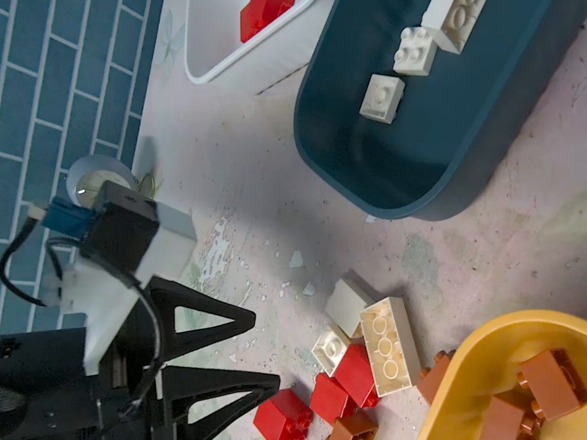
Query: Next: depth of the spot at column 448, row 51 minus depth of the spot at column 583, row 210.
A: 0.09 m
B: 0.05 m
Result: A
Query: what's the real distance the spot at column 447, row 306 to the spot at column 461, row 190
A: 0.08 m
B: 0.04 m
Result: A
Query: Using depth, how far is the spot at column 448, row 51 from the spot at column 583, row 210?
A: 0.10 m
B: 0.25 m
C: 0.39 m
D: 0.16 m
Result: D
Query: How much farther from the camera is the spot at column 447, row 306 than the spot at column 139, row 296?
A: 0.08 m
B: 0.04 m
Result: B
